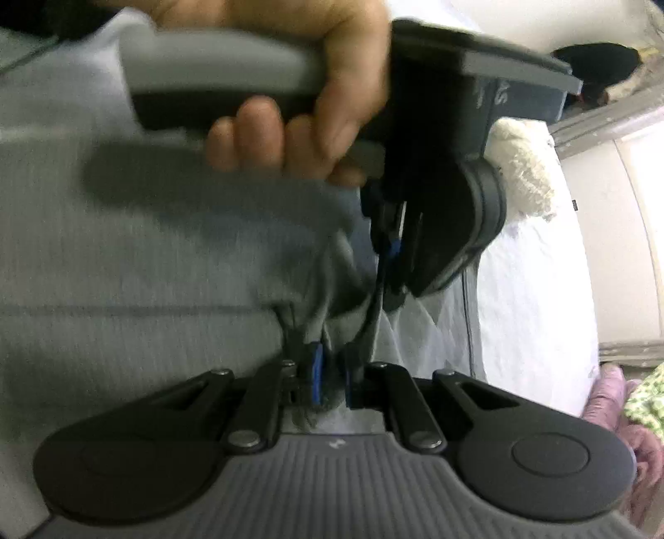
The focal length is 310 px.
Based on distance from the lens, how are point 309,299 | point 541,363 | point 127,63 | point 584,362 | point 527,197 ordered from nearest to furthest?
point 127,63
point 309,299
point 527,197
point 541,363
point 584,362

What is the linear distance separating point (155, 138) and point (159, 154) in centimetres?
1.3

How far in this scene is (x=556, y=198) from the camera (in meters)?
0.335

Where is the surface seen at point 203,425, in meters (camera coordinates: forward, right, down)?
(0.061, -0.030, 0.034)

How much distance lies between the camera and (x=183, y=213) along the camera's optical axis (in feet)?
0.544

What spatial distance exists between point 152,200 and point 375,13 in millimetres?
153

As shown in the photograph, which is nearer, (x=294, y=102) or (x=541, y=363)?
(x=294, y=102)

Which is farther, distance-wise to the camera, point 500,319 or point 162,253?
point 500,319

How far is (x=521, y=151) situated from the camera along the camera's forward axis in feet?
1.059

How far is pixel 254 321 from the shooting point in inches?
6.92

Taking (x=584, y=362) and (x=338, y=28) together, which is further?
(x=584, y=362)

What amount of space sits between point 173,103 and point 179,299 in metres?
0.104

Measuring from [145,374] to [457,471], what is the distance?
155mm

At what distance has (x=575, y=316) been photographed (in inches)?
26.19

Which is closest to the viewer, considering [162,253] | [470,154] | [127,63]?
[127,63]

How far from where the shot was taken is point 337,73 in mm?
90

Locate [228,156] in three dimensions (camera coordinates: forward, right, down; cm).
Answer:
(11.0, -4.2, -4.8)

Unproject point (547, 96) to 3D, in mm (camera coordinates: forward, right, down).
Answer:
(91, 91, -77)

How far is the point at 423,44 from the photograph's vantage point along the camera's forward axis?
0.080 m

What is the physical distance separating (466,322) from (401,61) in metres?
0.277

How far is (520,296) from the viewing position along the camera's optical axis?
423 mm

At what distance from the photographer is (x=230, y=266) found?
6.91 inches

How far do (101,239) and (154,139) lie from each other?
0.075m
